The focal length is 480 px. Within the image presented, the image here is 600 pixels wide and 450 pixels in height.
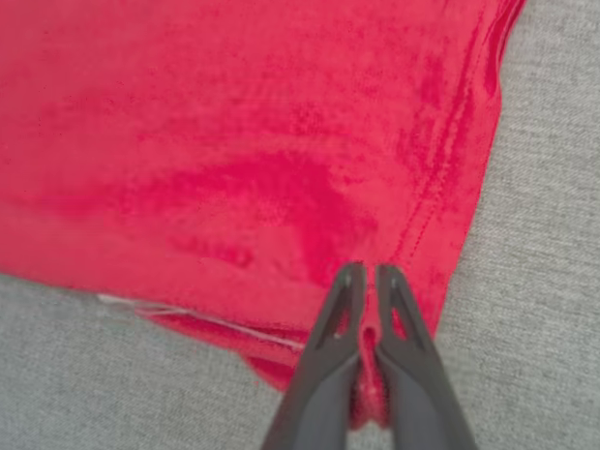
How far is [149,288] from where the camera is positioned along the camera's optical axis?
0.163 metres

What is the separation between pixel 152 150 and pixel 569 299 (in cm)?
14.9

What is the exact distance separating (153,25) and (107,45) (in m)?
0.021

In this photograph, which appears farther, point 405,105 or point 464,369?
point 405,105

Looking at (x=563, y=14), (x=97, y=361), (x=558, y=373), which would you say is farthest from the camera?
(x=97, y=361)

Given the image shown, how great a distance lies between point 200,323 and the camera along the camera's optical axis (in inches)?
6.26

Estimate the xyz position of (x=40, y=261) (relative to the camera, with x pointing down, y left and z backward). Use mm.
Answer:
(13, 94, -183)

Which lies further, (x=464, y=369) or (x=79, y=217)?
(x=79, y=217)

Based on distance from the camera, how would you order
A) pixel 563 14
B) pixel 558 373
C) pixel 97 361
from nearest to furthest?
pixel 558 373 → pixel 563 14 → pixel 97 361

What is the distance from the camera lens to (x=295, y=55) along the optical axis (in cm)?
17.6

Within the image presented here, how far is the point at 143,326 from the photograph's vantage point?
17.2 cm

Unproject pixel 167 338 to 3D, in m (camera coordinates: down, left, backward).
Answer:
(0.039, 0.045, -0.168)

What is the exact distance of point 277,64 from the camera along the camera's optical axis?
17.7 centimetres

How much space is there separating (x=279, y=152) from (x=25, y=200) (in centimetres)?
10.4

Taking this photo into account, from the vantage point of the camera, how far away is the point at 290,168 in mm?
159

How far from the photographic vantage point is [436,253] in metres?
0.139

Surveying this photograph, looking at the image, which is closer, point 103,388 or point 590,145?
point 590,145

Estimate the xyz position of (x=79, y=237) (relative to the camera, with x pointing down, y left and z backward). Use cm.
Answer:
(0.5, 7.9, -18.1)

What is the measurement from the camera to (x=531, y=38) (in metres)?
0.156

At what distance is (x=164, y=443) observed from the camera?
6.42 inches

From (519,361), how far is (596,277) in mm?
33

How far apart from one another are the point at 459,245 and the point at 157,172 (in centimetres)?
10.8

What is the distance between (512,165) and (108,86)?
0.511ft
